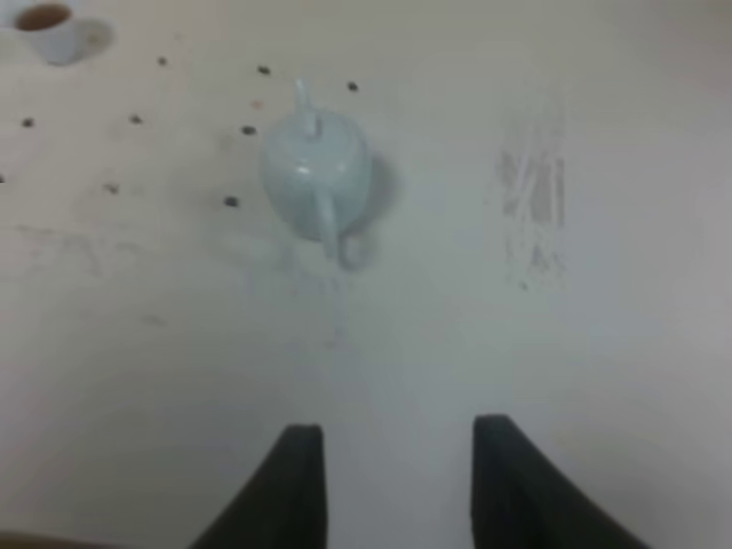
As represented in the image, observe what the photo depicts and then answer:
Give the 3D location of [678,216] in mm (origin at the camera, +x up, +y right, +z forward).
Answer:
(41, 212, 481)

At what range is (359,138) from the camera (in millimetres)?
431

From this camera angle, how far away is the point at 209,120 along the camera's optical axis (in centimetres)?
53.5

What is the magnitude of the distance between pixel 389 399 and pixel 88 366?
17.7 cm

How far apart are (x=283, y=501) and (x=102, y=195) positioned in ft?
1.445

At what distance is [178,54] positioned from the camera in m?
0.581

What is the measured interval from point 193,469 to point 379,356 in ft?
0.398

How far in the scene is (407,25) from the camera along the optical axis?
60.6 centimetres

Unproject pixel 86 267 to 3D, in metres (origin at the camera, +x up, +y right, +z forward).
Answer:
(0.006, -0.182, 0.453)

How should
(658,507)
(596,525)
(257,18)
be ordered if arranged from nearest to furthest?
(596,525) < (658,507) < (257,18)

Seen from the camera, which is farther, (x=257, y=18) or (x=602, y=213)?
(x=257, y=18)

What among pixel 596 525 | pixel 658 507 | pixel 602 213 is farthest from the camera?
pixel 602 213

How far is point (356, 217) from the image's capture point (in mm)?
453

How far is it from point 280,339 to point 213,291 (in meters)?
0.057

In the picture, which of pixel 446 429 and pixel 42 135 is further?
pixel 42 135

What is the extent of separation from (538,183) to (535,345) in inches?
5.27

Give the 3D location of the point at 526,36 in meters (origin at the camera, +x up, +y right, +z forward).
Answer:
(0.205, 0.135, 0.598)

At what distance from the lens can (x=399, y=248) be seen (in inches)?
18.27

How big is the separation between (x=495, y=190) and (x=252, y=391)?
0.222m

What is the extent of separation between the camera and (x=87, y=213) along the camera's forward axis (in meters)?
0.480

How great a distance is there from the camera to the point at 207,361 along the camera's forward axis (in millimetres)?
414

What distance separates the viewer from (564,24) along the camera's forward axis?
1.991 ft
